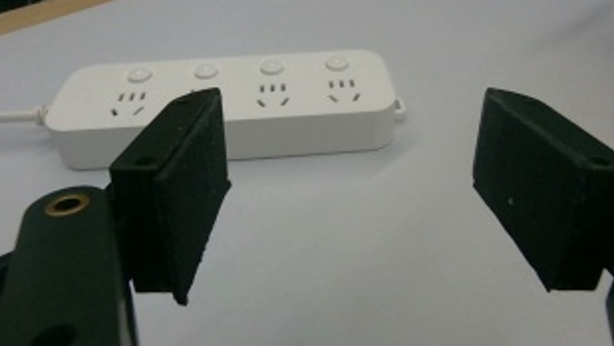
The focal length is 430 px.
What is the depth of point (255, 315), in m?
0.192
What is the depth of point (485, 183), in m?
0.110
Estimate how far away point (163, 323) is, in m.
0.189
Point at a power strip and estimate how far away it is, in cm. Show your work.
Pixel: (310, 104)
Edges: (46, 120), (395, 97)
Size in pixels = √((395 - 46)² + (120 - 97)²) = 350 px
Physical size ≈ 20.3 cm
Distance from the camera = focal length · physical size / size in pixels = 430 · 20.3 / 350 = 24.9 cm
